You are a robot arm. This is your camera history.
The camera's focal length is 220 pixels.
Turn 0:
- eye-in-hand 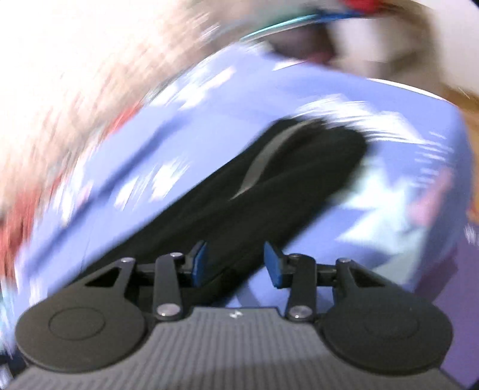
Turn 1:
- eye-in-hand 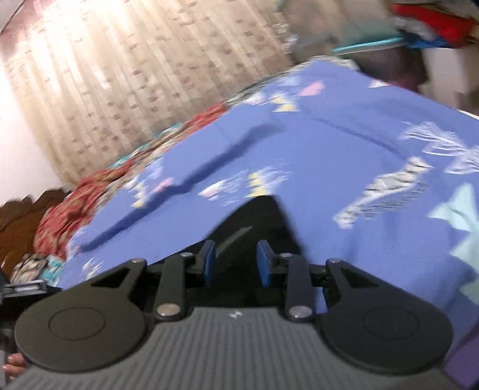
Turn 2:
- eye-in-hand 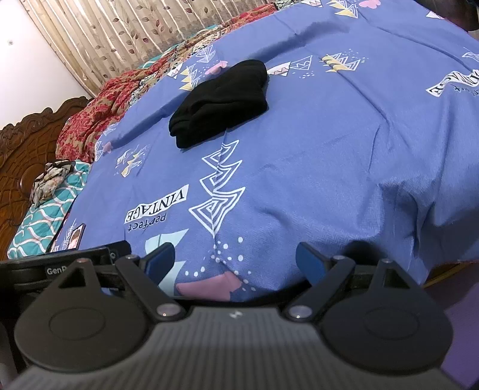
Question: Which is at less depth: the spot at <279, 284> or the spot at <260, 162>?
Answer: The spot at <279, 284>

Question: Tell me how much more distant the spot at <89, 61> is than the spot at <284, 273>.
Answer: 0.985 m

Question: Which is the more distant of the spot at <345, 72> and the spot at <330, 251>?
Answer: The spot at <345, 72>

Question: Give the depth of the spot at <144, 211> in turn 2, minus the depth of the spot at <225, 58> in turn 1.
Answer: -0.846 m

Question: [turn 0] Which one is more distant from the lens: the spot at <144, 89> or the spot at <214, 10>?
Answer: The spot at <144, 89>

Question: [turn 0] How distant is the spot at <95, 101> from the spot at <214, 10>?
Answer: 0.922 m

